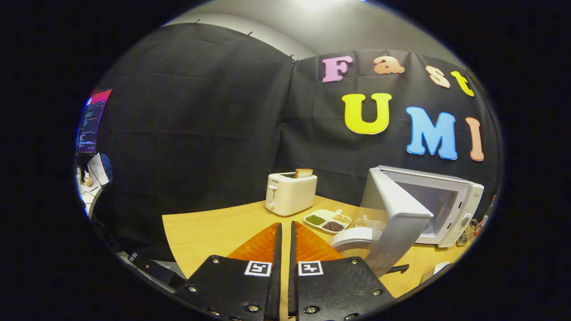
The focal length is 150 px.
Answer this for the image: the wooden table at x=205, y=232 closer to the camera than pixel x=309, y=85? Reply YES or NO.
YES.
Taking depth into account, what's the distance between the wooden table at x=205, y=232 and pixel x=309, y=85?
About 117.7 cm.
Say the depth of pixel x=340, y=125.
About 81.5 cm.
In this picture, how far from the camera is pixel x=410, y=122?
About 54.9 cm.
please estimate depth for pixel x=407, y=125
About 55.8 cm.
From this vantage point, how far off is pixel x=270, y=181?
About 49.9 cm.
